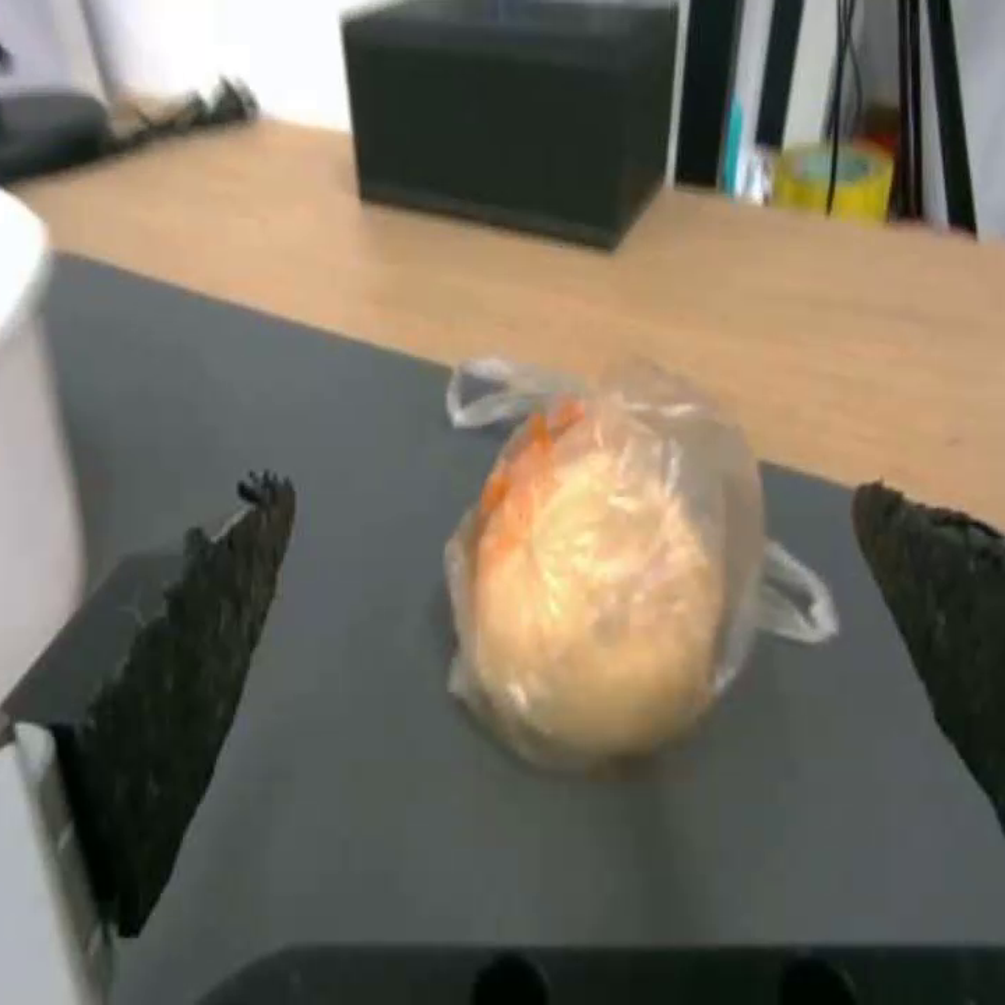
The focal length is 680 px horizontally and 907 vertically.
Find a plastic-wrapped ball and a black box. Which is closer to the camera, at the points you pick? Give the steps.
Plastic-wrapped ball: at (600, 585), depth ≈ 18.8 cm
Black box: at (503, 119), depth ≈ 43.8 cm
Comparison: 18.8 < 43.8
Closer to the camera: plastic-wrapped ball
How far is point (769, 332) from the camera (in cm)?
36.5
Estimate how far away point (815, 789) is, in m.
0.187
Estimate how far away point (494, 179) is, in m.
0.458
